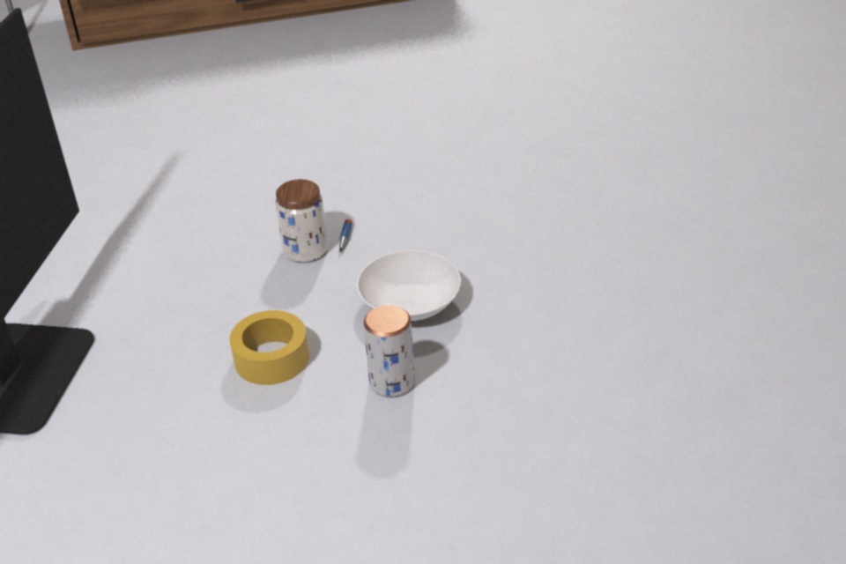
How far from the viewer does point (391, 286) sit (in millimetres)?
1715

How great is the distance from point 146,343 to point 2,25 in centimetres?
50.2

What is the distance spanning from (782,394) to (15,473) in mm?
1062

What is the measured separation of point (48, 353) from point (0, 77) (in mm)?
415

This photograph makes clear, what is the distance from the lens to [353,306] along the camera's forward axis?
1689 millimetres

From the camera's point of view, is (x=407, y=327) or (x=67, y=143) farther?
(x=67, y=143)

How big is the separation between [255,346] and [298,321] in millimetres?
84

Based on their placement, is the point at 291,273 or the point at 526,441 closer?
the point at 526,441

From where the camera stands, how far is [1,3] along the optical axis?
2658mm

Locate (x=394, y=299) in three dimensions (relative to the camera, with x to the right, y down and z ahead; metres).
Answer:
(-0.045, 0.027, 1.693)

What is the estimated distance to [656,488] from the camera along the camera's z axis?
1379 mm

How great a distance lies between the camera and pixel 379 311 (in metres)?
1.488

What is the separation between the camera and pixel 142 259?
1.807m

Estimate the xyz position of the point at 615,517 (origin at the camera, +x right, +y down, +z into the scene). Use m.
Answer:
(0.242, 0.297, 1.345)

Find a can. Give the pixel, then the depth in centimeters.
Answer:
(389, 350), 146.7 centimeters

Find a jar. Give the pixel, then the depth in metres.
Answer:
(301, 220), 1.724 metres

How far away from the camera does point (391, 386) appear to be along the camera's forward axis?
4.955ft

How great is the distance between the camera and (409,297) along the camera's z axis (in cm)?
169.5
